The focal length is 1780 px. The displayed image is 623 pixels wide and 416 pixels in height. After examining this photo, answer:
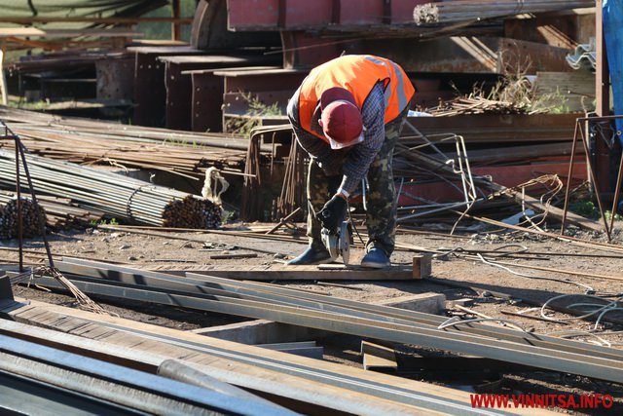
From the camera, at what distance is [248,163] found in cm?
1970

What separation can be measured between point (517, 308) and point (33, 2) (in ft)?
92.7

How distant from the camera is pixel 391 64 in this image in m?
13.1

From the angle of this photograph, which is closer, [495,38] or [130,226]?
[130,226]

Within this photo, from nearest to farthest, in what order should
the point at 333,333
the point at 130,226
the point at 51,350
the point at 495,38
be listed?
1. the point at 51,350
2. the point at 333,333
3. the point at 130,226
4. the point at 495,38

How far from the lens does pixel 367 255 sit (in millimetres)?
13250

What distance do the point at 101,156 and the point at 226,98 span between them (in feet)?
13.3

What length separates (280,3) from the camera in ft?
82.6

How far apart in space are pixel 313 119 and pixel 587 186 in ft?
26.9

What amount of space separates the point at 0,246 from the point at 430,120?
609 centimetres

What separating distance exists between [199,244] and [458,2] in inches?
283

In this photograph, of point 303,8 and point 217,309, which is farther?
point 303,8

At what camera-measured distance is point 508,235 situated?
17266 mm

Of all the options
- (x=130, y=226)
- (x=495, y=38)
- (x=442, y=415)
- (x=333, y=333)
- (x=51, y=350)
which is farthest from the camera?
(x=495, y=38)

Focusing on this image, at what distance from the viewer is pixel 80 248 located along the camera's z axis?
15930mm

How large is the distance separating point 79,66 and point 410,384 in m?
28.5

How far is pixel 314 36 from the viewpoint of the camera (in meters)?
25.8

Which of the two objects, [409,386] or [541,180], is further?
[541,180]

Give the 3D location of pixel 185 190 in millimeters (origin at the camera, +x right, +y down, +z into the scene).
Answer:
(-1511, -210, 21312)

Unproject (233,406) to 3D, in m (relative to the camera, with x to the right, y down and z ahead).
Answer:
(-0.27, 0.67, 6.04)

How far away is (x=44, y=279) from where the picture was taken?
12.3 meters

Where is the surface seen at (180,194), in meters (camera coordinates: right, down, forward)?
(-1.34, -0.14, 18.20)

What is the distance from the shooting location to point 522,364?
863 centimetres
